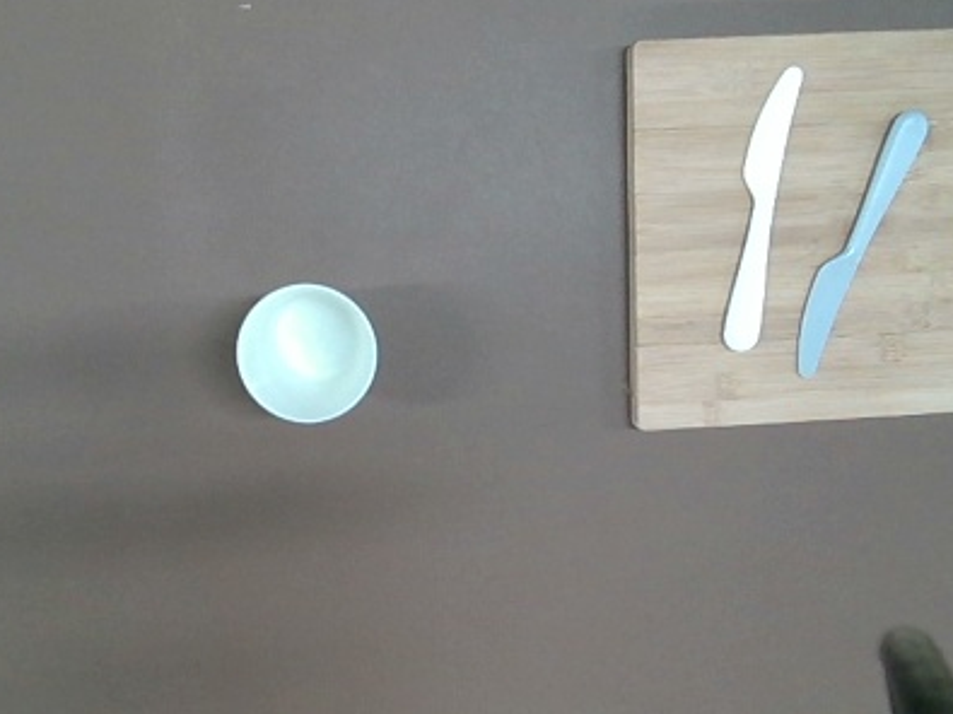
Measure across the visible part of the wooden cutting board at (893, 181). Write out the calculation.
Physical span ≈ 23.7 cm
Edge pixels: (888, 32), (901, 412)
Span in pixels = √((901 - 888)² + (412 - 32)²) = 380 px
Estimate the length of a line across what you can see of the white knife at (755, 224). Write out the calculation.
Physical span ≈ 17.0 cm
Edge pixels: (735, 351), (781, 72)
Span in pixels = √((781 - 735)² + (351 - 72)²) = 283 px
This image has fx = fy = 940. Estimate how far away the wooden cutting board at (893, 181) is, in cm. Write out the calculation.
Depth = focal length · physical span / span in pixels = 940 · 23.7 / 380 = 58.6 cm
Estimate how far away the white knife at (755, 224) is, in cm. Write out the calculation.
Depth = focal length · physical span / span in pixels = 940 · 17.0 / 283 = 56.5 cm
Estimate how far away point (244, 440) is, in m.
0.598
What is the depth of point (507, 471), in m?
0.610
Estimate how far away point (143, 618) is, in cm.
61.5
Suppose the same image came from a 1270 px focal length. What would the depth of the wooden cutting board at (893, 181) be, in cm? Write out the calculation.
Depth = focal length · physical span / span in pixels = 1270 · 23.7 / 380 = 79.2 cm
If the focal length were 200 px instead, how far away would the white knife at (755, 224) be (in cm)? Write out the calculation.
Depth = focal length · physical span / span in pixels = 200 · 17.0 / 283 = 12.0 cm
